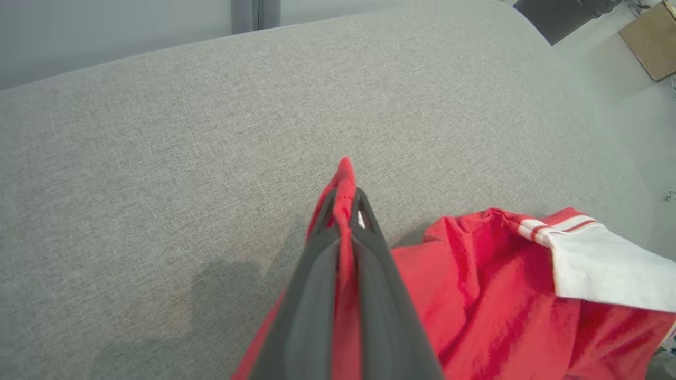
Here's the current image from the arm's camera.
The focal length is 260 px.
From the camera, how far is the spot at (106, 292)? approx. 0.142 m
The spot at (211, 366) or the spot at (538, 204), farther from camera? the spot at (538, 204)
Does the camera see the spot at (374, 133) from a shorter distance than the spot at (136, 158)? Answer yes or no. no
Please report the distance between the lens and the spot at (567, 166). approx. 0.319 m
What's the as-the-crow-flies distance from the spot at (136, 158) to the spot at (567, 166)? approx. 0.455 m
